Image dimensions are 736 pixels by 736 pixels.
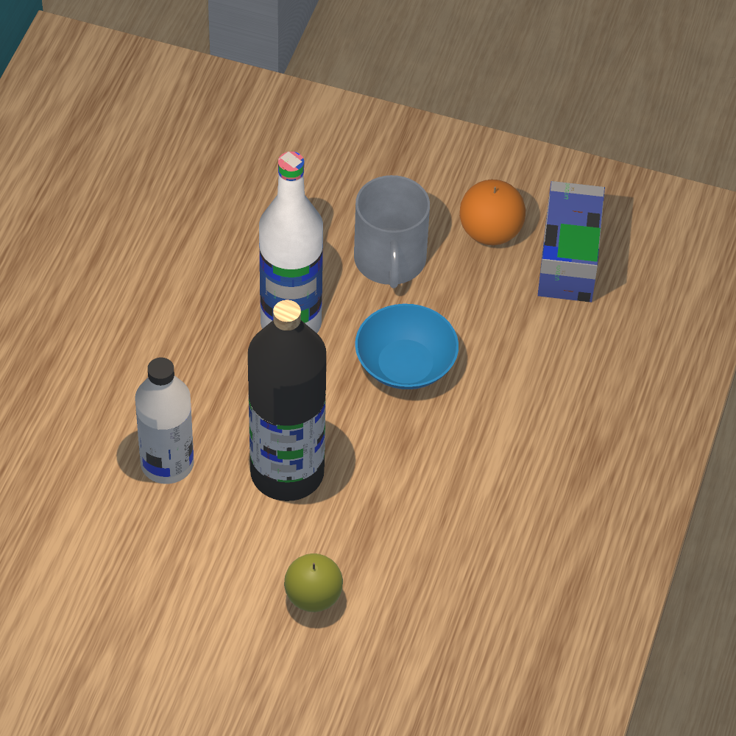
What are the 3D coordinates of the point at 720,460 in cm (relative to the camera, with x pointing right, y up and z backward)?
(55.5, -14.5, -400.3)

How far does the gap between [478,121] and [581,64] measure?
0.231m

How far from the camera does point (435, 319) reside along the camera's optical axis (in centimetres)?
312.6

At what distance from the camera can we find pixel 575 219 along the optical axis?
3.169 meters

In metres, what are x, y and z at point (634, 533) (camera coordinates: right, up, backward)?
(0.313, -0.195, -2.985)

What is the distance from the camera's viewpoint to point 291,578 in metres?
2.877

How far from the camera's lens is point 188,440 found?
9.730ft

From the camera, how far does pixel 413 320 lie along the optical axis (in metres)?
3.137

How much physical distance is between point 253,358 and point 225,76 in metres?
0.691

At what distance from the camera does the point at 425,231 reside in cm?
315.3

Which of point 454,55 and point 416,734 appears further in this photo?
point 454,55

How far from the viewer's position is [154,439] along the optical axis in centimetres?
293.8

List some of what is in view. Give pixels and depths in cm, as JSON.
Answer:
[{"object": "box", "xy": [571, 241], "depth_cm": 314.8}, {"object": "bottle", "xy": [164, 424], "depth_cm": 291.2}]

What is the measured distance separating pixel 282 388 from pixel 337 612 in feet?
0.921

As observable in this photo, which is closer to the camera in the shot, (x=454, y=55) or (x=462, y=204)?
(x=462, y=204)

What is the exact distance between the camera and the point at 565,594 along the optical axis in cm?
293.4

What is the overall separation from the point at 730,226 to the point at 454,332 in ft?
1.368
